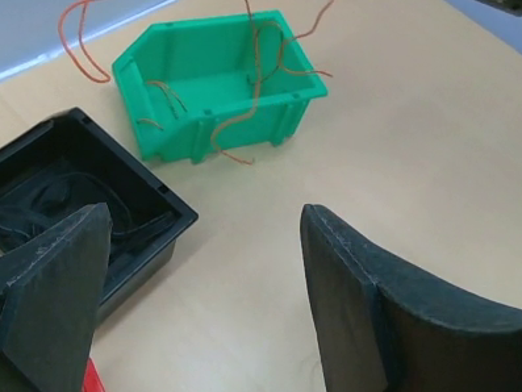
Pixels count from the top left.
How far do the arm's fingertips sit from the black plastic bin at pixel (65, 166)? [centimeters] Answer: 35.6
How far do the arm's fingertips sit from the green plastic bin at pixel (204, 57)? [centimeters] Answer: 41.6
